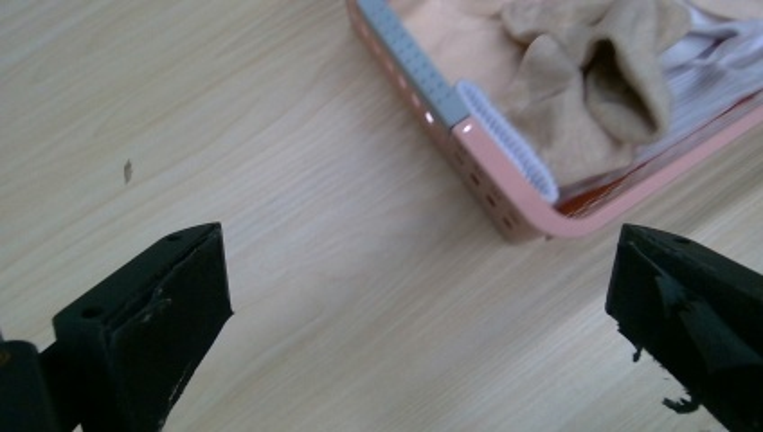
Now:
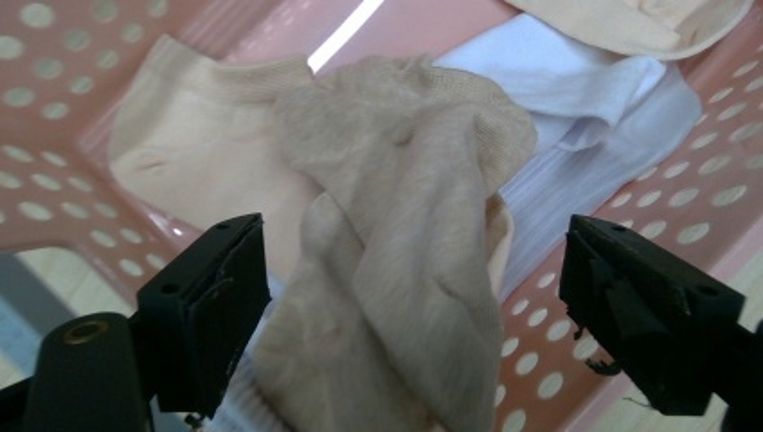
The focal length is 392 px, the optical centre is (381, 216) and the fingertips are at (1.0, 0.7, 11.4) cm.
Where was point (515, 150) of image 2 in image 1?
[676, 25]
